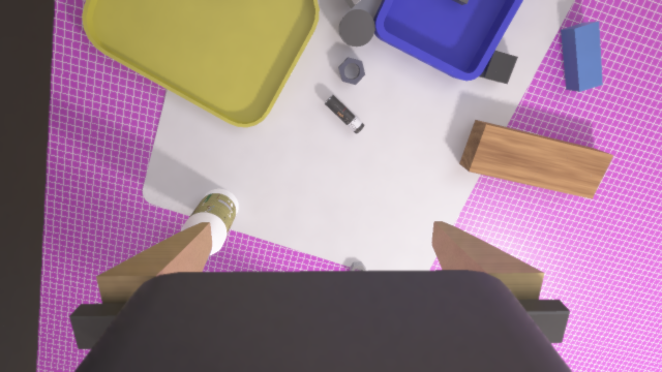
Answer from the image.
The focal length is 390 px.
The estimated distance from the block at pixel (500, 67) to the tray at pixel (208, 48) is 311 mm.
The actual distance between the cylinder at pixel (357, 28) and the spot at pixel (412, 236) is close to 261 mm.
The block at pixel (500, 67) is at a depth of 416 mm.
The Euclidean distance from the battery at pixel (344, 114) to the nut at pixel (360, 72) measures 47 mm.
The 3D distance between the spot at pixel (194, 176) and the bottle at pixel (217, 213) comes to 78 mm.
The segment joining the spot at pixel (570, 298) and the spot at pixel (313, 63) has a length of 477 mm.
